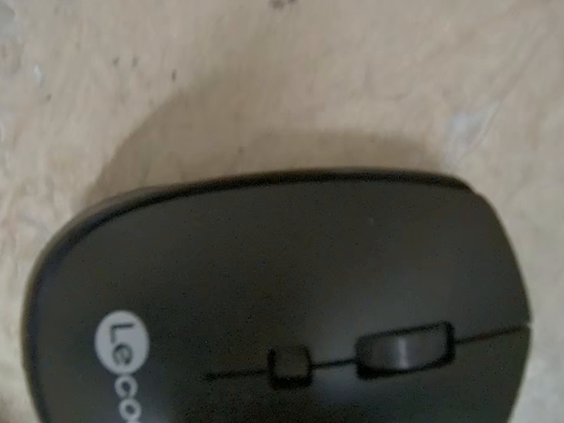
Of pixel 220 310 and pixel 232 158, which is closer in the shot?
pixel 220 310

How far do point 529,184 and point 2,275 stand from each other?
0.407 ft

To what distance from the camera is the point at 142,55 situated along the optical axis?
9.6 cm

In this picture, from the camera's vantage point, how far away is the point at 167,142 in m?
0.095

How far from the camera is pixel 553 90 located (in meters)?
0.082

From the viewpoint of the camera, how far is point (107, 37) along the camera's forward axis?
0.097 m

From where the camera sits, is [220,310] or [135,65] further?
[135,65]

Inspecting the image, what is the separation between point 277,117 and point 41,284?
55 mm

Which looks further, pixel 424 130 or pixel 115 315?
pixel 424 130

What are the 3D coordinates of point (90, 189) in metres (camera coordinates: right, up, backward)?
(-0.046, 0.004, -0.099)

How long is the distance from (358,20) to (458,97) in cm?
2.5

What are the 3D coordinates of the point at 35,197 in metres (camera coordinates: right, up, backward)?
(-0.060, 0.003, -0.101)

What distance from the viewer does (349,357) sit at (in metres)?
0.066

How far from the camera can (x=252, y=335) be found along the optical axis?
6.5 centimetres

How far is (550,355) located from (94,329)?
0.089m

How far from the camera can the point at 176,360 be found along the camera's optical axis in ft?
0.212

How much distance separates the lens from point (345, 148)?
3.49 inches

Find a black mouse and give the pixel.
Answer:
[276,339]
